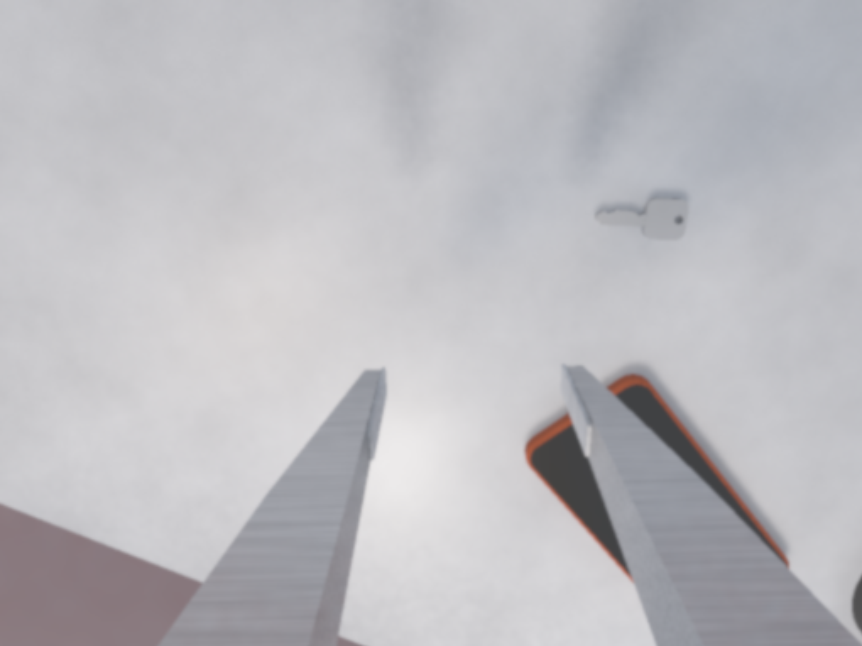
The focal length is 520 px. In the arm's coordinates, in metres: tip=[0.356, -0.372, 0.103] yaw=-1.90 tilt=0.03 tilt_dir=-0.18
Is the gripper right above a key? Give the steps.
Key: pixel (651, 218)
Spot straight below the gripper: (466, 305)
Error right in the picture ≈ 0.084 m
Error up in the picture ≈ 0.041 m
Picture right, in the arm's axes = (cos(yaw), sin(yaw)) = (cos(-1.90), sin(-1.90)) = (-0.323, -0.946)
Picture up, in the arm's axes = (-sin(yaw), cos(yaw)) = (0.946, -0.323)
Move = error right × picture right + error up × picture up = 0.084 × (-0.323, -0.946) + 0.041 × (0.946, -0.323) = (0.012, -0.093) m
Goal = tip + move = (0.356, -0.372) + (0.012, -0.093) = (0.368, -0.465) m
Distance to move = √(0.012² + (-0.093)²) = 0.094 m
Lined up (within 0.02 m)? 0.094 ≥ 0.02, so no
